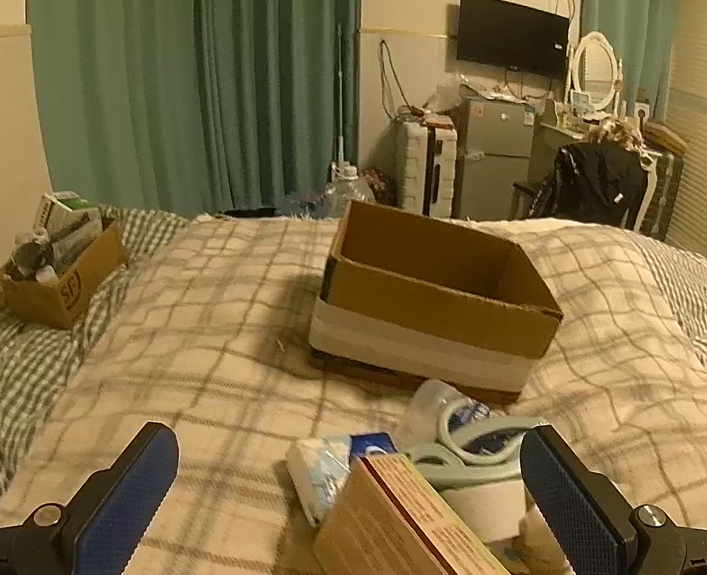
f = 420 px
Report the depth value at pixel column 220, row 126. I need it in inches. Number only.
Answer: 90.1
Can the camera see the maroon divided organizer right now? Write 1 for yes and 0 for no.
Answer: 0
Which is more close to camera, pixel column 633, row 422 or the small cardboard box at column 66, row 282?
Answer: pixel column 633, row 422
Find an open cardboard box. Give the pixel, then the depth in inches.
Answer: column 436, row 292, 13.0 inches
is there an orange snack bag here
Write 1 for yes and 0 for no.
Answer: 0
How much distance separates the camera from pixel column 471, row 401? I need it in inches. Number only.
Answer: 11.0
